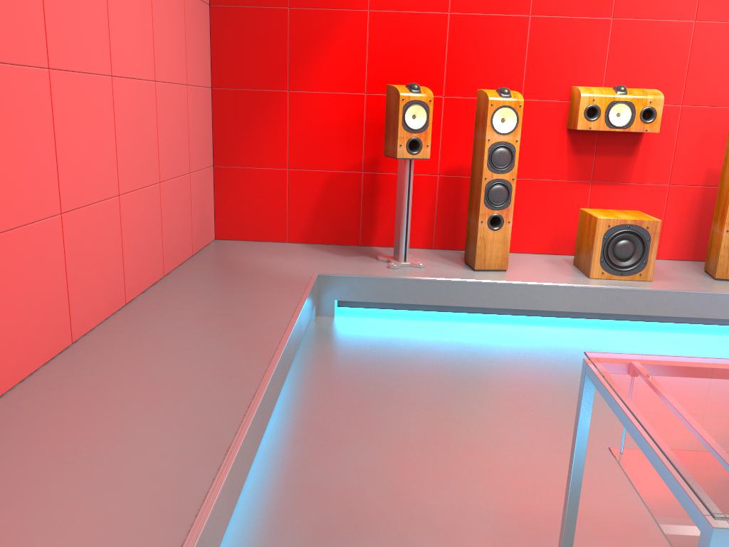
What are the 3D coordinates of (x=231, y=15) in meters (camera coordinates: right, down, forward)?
(-0.83, -1.62, 3.97)

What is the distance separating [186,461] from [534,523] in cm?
101

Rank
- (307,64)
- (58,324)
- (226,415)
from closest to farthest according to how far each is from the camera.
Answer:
(226,415), (58,324), (307,64)

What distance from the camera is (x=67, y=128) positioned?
2.29 meters

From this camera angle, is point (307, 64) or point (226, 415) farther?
point (307, 64)

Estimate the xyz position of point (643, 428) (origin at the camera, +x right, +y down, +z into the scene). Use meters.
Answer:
(0.44, 0.24, 1.00)

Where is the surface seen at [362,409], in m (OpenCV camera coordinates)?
(-0.01, 0.54, 2.51)

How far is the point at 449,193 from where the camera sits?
4.19 metres

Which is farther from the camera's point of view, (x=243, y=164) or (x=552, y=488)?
(x=243, y=164)

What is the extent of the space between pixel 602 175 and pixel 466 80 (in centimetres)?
109

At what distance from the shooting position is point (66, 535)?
1.35 meters

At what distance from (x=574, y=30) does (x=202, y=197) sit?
2539 millimetres

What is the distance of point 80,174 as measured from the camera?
2.41m

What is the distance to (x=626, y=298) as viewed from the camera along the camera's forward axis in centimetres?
351

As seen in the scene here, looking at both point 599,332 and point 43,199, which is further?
point 599,332

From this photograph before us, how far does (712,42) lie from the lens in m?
3.89

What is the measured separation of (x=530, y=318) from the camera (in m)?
3.72

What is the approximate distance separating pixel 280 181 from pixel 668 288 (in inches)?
97.1

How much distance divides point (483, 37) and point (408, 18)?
48cm

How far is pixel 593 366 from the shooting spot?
1.27 metres

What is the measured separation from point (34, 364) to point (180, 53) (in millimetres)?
2014

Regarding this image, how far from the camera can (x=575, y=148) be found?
13.4ft

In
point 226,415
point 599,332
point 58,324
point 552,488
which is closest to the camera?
point 226,415
